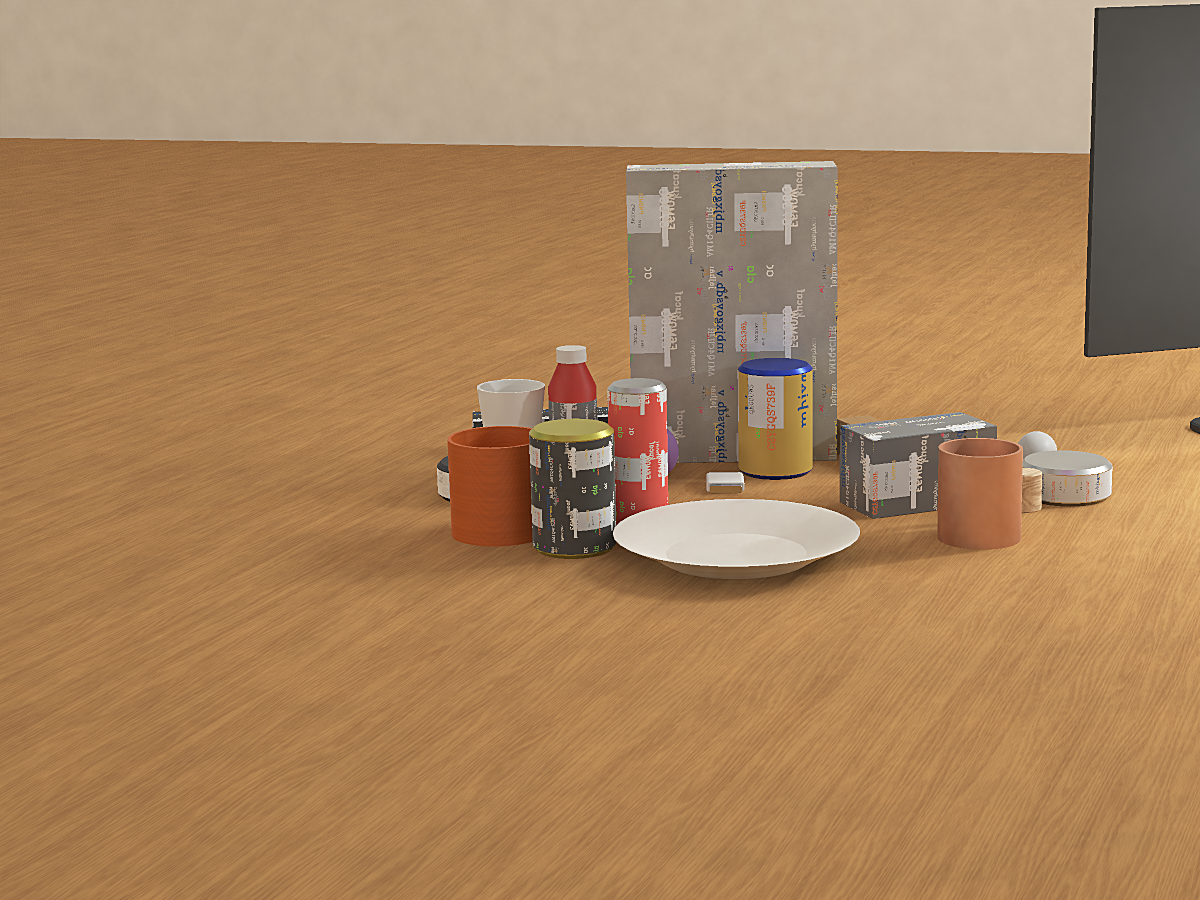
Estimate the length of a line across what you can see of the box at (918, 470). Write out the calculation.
Physical span ≈ 9.1 cm
Edges: (913, 417), (923, 511)
Apparent span = √((923 − 913)² + (511 − 417)²) = 95 px
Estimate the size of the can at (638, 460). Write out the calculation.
Physical span ≈ 12.0 cm
Edges: (636, 378), (640, 511)
Apparent span = √((640 − 636)² + (511 − 378)²) = 133 px
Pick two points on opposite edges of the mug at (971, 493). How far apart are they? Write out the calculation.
Physical span ≈ 7.1 cm
Edges: (938, 493), (1021, 494)
Apparent span = √((1021 − 938)² + (494 − 493)²) = 83 px
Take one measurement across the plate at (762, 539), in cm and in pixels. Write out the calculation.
Physical span ≈ 20.7 cm
Edges: (614, 539), (857, 539)
Apparent span = 857 − 614 = 243 px
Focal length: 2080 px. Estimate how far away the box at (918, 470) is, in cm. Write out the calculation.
Depth = focal length × physical span ÷ apparent span = 2080 × 9.1 ÷ 95 = 199.2 cm
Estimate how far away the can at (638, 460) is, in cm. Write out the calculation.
Depth = focal length × physical span ÷ apparent span = 2080 × 12.0 ÷ 133 = 187.7 cm
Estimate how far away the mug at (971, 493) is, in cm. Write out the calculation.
Depth = focal length × physical span ÷ apparent span = 2080 × 7.1 ÷ 83 = 177.9 cm
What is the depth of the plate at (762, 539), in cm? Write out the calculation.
Depth = focal length × physical span ÷ apparent span = 2080 × 20.7 ÷ 243 = 177.2 cm
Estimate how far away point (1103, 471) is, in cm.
193.1
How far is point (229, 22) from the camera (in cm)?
591.8
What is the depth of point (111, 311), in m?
3.140
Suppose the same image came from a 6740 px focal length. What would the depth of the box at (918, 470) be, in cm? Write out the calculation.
Depth = focal length × physical span ÷ apparent span = 6740 × 9.1 ÷ 95 = 645.6 cm
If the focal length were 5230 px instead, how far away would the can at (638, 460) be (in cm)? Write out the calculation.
Depth = focal length × physical span ÷ apparent span = 5230 × 12.0 ÷ 133 = 471.9 cm
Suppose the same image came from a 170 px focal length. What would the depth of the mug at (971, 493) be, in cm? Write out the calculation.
Depth = focal length × physical span ÷ apparent span = 170 × 7.1 ÷ 83 = 14.5 cm
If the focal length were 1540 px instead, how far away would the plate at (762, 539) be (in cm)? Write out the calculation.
Depth = focal length × physical span ÷ apparent span = 1540 × 20.7 ÷ 243 = 131.2 cm
